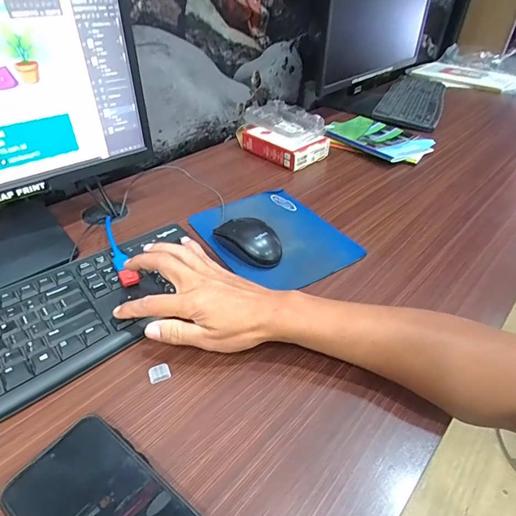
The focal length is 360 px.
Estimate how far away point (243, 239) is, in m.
0.464
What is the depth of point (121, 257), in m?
0.444
